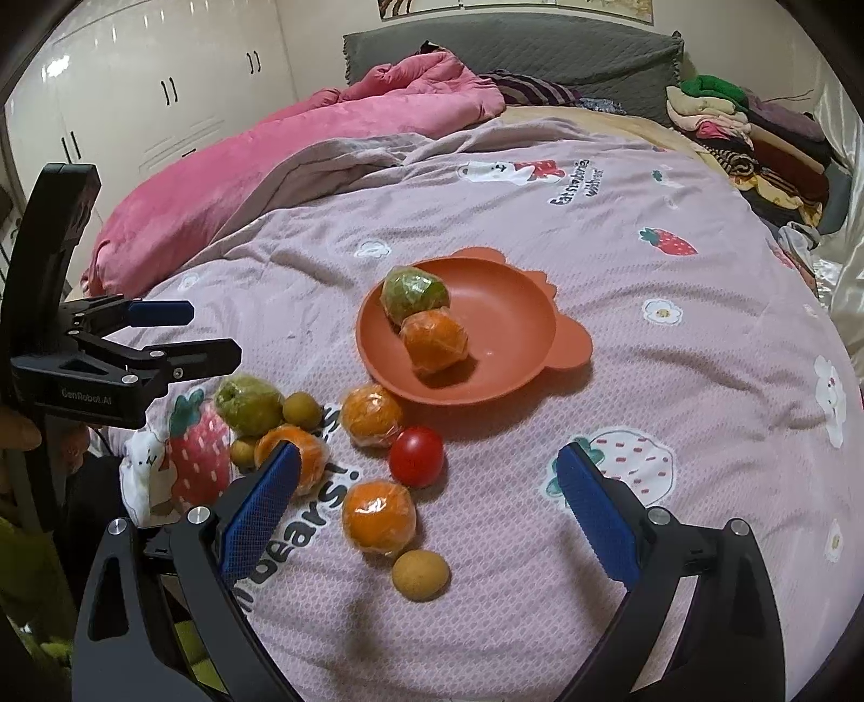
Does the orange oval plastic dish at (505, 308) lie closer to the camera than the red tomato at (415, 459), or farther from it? farther
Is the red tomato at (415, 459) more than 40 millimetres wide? no
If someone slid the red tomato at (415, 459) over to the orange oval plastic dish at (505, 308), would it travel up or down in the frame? up
